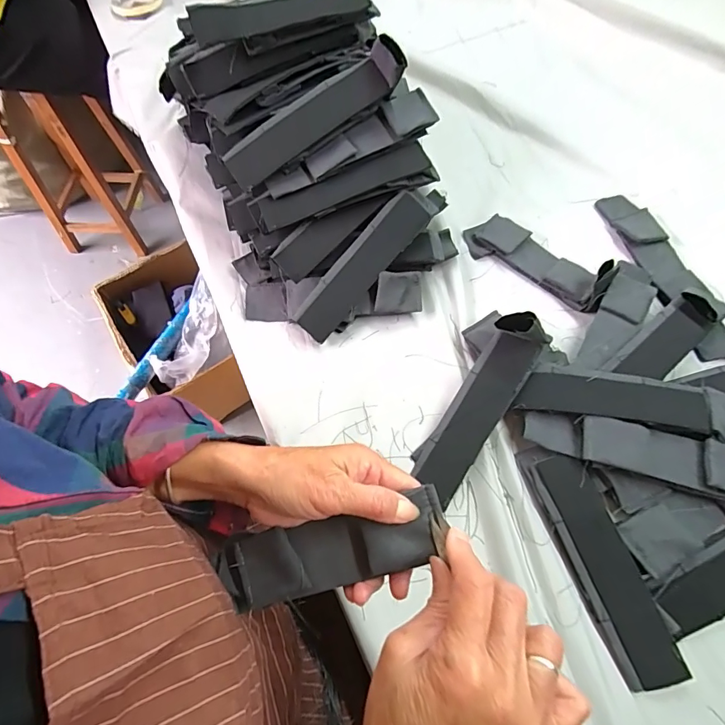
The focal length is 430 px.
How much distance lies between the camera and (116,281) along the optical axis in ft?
3.665

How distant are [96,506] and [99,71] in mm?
1178

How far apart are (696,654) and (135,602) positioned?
42.8cm

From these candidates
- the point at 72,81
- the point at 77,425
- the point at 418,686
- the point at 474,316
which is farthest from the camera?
the point at 72,81

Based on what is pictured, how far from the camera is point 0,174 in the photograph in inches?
53.35

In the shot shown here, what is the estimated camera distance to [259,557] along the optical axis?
29.0cm

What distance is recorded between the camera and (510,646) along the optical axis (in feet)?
0.693

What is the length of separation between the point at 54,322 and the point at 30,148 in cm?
54.3

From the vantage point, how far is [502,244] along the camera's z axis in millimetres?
536

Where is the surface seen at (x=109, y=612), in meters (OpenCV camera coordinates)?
(-0.107, 0.105, 0.170)

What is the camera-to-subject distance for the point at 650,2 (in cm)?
86.5

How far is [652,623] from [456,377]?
0.852 feet

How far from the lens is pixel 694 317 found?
479 millimetres

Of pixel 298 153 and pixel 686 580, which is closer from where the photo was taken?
pixel 686 580

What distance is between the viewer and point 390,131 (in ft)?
1.543

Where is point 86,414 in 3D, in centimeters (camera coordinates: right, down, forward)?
(-19.4, 3.7, 28.9)

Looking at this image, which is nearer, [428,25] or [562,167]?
[562,167]

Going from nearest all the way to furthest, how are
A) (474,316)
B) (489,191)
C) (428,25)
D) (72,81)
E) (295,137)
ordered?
1. (295,137)
2. (474,316)
3. (489,191)
4. (428,25)
5. (72,81)

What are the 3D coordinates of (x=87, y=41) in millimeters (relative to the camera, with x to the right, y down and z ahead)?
(-630, -733, 967)

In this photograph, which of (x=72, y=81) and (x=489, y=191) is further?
(x=72, y=81)

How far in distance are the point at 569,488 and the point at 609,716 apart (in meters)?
0.172

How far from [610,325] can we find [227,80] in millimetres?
481

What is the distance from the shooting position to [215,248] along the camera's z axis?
1.749 feet
